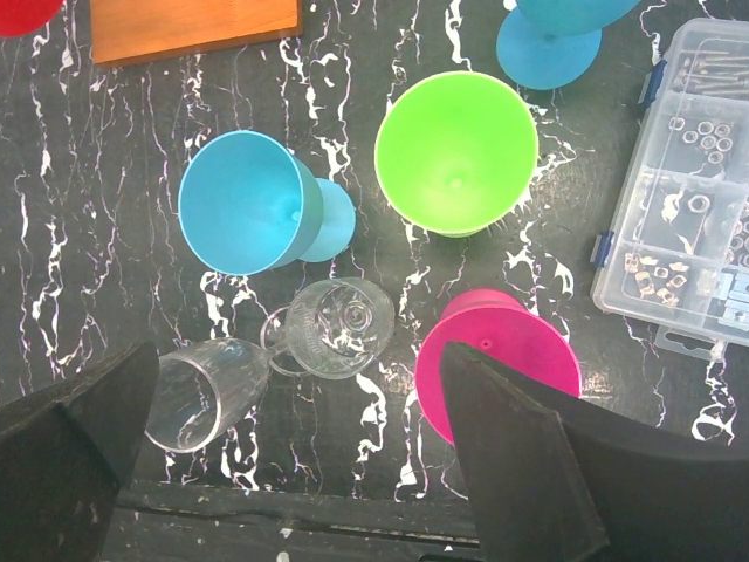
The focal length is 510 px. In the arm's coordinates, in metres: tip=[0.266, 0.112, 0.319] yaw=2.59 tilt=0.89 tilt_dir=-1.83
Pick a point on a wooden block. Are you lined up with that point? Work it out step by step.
Wooden block: pixel (146, 29)
Going straight down, the gripper lands at: (407, 296)
Gap right in the image ≈ -0.239 m
Gap up in the image ≈ 0.251 m
Image right, in the arm's axes = (cos(yaw), sin(yaw)) = (cos(2.59), sin(2.59)) = (-0.852, 0.524)
Image up, in the arm's axes = (-sin(yaw), cos(yaw)) = (-0.524, -0.852)
Move = gap right × image right + gap up × image up = -0.239 × (-0.852, 0.524) + 0.251 × (-0.524, -0.852) = (0.072, -0.339) m
Goal = tip + move = (0.266, 0.112) + (0.072, -0.339) = (0.338, -0.227) m
Distance to move = √(0.072² + (-0.339)²) = 0.347 m
Lined up (within 0.02 m)? 0.347 ≥ 0.02, so no
